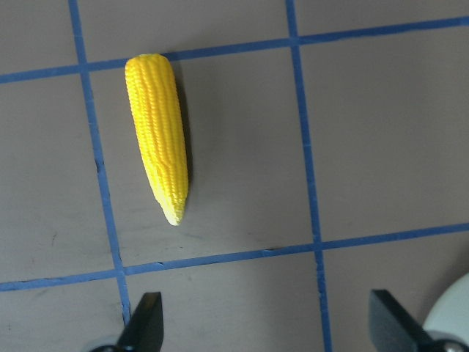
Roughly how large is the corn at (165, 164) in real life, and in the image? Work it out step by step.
Real size ≈ 18.5 cm
Edge pixels: (145, 54), (176, 224)
Apparent size = √((176 − 145)² + (224 − 54)²) = 173 px
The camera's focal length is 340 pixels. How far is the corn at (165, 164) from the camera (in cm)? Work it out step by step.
Distance from the camera = focal length × real size ÷ apparent size = 340 × 18.5 ÷ 173 = 36.4 cm
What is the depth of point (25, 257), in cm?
40.6
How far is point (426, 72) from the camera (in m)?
0.392
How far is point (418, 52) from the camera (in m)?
0.390
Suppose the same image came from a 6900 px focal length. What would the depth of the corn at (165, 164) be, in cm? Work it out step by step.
Distance from the camera = focal length × real size ÷ apparent size = 6900 × 18.5 ÷ 173 = 737.9 cm
